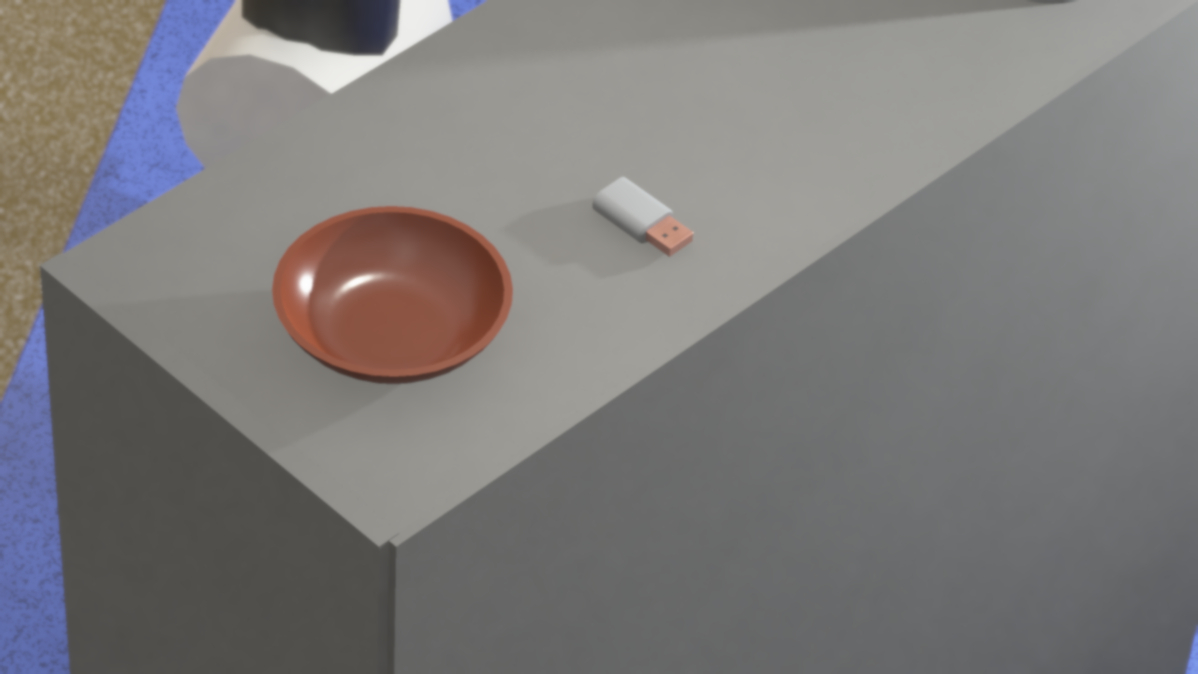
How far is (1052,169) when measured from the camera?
153.0 cm

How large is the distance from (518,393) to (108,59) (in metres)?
2.360

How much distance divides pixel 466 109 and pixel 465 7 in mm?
918

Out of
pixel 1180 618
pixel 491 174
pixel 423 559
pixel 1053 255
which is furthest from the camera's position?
pixel 1180 618

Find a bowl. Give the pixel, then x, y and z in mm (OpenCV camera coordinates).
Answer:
(392,294), at (-71, -15, 1405)

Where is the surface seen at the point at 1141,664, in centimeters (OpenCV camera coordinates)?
(25.3, 15.3, 189.2)

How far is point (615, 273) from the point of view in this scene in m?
1.423

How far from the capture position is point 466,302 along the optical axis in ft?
4.595

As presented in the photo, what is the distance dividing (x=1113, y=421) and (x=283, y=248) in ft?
1.437

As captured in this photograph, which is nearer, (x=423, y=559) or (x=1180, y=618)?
(x=423, y=559)

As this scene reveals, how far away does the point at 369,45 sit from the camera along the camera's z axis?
2.020 meters

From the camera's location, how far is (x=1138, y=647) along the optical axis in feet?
6.157

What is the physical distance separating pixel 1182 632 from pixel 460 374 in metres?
0.626

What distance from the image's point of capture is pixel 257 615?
1.422 meters

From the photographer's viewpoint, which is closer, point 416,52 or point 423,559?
point 423,559

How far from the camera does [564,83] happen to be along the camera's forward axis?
149.1 cm

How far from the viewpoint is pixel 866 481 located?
156.4 cm

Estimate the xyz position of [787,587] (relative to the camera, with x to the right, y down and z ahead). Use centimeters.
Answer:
(7.3, 9.7, 156.5)
